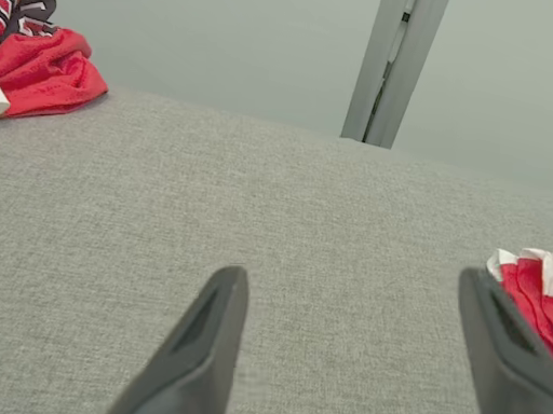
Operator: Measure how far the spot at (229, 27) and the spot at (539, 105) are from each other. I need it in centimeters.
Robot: Roughly 42.8 cm
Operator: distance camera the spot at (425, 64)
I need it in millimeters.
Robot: Roughly 687 mm
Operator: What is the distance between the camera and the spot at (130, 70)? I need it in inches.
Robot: Roughly 27.5 in
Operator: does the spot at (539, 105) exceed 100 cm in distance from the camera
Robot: Nope
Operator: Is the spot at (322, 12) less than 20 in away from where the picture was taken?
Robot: Nope
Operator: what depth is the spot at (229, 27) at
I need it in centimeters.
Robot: Roughly 66.8 cm
